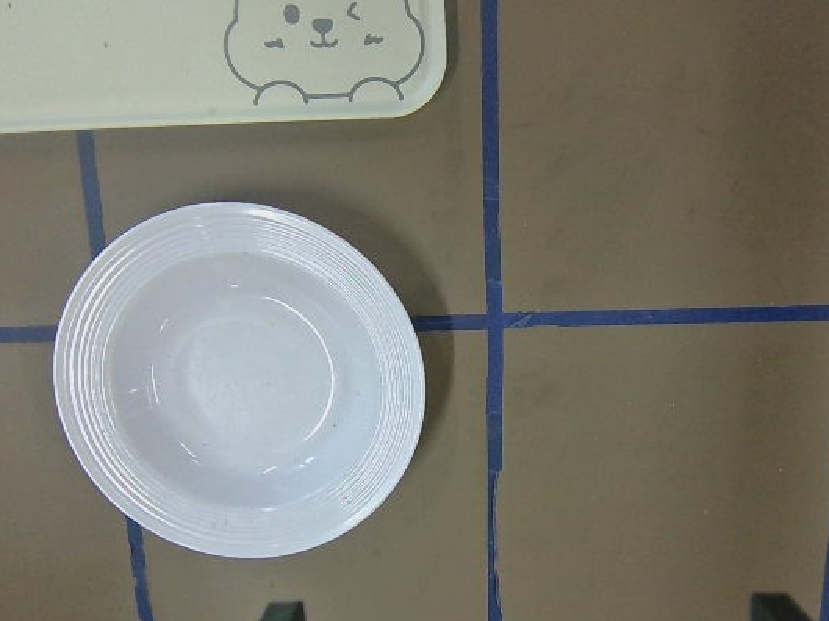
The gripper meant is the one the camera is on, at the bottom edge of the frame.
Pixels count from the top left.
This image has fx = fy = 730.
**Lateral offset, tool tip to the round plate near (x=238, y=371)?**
Left 160mm.

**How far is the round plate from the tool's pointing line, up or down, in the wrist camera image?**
Up 11mm.

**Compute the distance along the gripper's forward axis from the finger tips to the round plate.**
Roughly 307mm.

